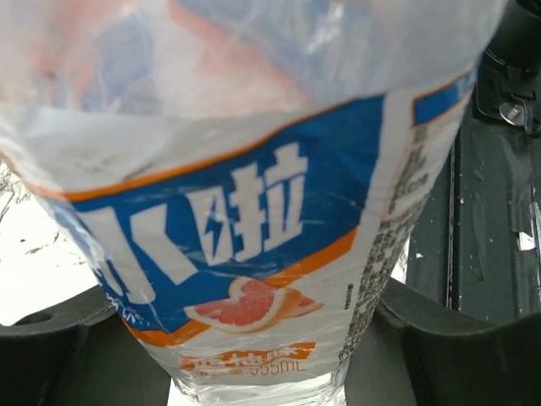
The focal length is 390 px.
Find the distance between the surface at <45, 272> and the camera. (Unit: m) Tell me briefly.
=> The depth is 0.244 metres.
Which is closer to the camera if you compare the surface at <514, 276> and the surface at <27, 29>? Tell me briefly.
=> the surface at <27, 29>
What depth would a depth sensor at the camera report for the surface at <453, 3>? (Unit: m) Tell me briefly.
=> About 0.041 metres.
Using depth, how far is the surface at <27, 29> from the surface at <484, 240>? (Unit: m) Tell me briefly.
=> Just about 0.317 metres.
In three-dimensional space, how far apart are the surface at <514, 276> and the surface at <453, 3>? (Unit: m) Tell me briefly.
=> Roughly 0.293 metres in a straight line.
